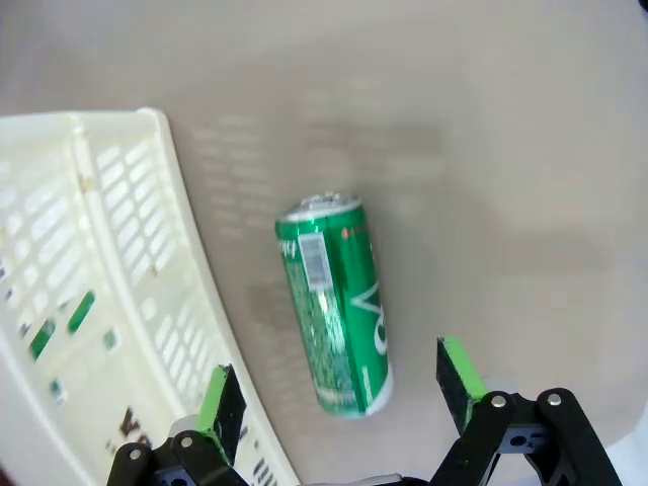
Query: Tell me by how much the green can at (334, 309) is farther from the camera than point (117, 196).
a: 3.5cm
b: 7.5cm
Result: a
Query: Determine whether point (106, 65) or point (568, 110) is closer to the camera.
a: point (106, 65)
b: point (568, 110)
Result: b
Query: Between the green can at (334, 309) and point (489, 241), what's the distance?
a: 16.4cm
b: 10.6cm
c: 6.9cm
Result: b
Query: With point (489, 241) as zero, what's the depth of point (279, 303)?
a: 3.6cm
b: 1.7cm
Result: a
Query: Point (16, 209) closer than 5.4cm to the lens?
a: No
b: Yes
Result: a
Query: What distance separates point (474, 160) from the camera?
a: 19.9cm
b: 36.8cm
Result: a
